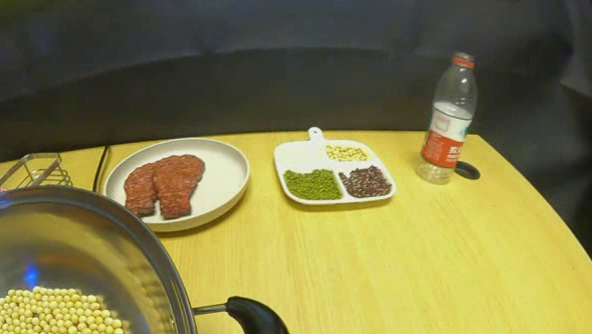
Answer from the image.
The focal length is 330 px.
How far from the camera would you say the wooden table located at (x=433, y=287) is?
30.9 centimetres.
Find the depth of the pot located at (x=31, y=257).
16.2 centimetres.
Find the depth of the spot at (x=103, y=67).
45.1 centimetres.
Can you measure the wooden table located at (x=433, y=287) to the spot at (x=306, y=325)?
15.0 centimetres.
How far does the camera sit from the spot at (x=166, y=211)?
36.3 centimetres.
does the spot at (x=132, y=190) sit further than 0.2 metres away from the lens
Yes.
